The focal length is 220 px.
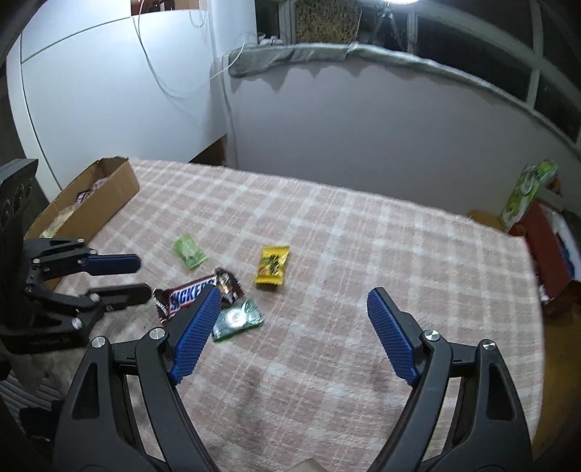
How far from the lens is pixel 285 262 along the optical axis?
21.0 cm

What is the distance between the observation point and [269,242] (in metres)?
0.237

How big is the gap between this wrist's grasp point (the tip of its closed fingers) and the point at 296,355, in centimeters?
6.7

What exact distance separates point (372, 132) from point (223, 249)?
22.47 inches

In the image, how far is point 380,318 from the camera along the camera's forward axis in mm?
93

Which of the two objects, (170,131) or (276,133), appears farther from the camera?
(276,133)

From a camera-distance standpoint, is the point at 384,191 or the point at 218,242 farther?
the point at 384,191

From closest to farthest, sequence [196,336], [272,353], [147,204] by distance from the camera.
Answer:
[196,336] < [272,353] < [147,204]

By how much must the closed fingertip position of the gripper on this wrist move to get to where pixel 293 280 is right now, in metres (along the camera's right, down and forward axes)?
(0.000, 0.011, 0.074)

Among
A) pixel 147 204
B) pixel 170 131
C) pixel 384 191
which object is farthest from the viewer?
pixel 384 191

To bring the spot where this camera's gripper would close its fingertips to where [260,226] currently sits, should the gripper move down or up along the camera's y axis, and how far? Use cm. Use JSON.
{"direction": "up", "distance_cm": 4.0}

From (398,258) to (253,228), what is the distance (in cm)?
16.3

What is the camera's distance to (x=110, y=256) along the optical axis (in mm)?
144

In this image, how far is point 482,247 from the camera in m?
0.208

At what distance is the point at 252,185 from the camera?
1.020ft

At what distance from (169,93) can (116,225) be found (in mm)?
442

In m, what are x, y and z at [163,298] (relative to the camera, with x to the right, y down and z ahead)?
(-0.118, 0.063, 0.175)

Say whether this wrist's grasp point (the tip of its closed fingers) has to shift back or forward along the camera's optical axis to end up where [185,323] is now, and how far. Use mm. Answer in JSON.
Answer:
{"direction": "back", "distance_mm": 51}

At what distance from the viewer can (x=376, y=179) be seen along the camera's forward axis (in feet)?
2.279

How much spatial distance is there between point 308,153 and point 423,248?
592 millimetres

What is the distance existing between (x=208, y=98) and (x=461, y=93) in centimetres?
79.3

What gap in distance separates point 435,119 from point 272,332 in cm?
65.8

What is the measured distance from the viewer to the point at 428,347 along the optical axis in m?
0.062

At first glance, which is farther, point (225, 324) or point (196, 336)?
point (225, 324)

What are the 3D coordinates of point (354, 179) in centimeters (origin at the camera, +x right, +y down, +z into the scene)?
(21.3, -17.0, 73.0)

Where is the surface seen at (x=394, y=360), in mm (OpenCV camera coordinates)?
(41, 52, 71)

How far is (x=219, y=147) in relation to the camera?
824mm
